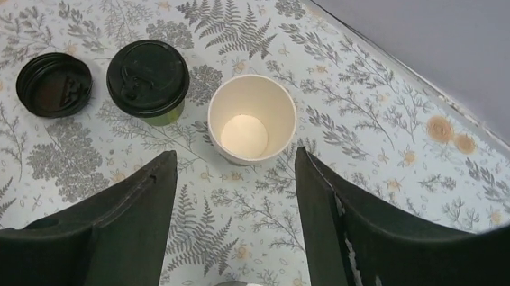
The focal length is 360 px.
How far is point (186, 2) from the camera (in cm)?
54.6
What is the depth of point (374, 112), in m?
0.51
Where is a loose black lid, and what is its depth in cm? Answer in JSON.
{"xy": [54, 84], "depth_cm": 47.3}
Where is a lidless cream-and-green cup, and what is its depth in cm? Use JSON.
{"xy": [250, 119], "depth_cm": 46.0}
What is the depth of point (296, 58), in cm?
53.1
